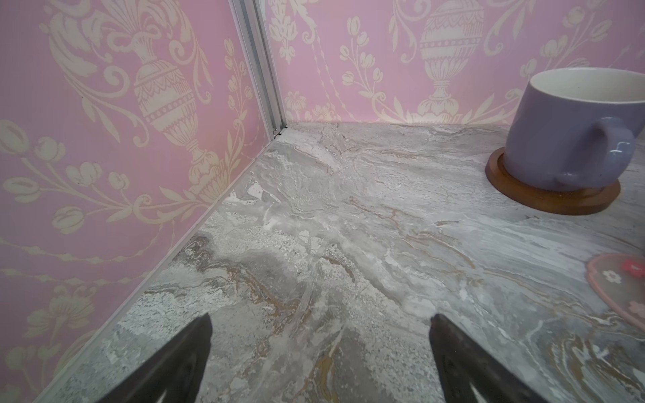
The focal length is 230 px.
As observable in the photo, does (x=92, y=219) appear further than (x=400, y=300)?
Yes

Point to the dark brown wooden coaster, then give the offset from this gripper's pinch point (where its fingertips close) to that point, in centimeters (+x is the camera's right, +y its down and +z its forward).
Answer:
(557, 204), offset (23.2, -4.4, 12.6)

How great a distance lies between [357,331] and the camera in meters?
0.171

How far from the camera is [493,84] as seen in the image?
354 millimetres

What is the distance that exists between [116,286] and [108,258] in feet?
0.116

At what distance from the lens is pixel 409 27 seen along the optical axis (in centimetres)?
34.7

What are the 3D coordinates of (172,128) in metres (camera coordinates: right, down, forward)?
(-0.199, -0.087, 0.306)

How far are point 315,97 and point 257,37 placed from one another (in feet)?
0.466

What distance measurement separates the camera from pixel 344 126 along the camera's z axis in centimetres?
42.1

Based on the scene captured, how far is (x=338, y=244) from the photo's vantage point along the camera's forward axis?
232 mm

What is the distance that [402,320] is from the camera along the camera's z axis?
17.3 cm

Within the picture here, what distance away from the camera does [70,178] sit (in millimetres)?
216

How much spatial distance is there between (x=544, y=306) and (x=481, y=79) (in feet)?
1.064

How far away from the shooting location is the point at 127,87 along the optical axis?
0.252 m

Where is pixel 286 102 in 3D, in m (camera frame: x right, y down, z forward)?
(-0.072, -0.192, 0.492)

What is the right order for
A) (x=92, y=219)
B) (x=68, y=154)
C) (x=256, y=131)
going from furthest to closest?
(x=256, y=131) > (x=92, y=219) > (x=68, y=154)

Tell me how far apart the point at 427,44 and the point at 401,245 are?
1.015 feet

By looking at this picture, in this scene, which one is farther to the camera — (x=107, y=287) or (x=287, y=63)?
(x=287, y=63)
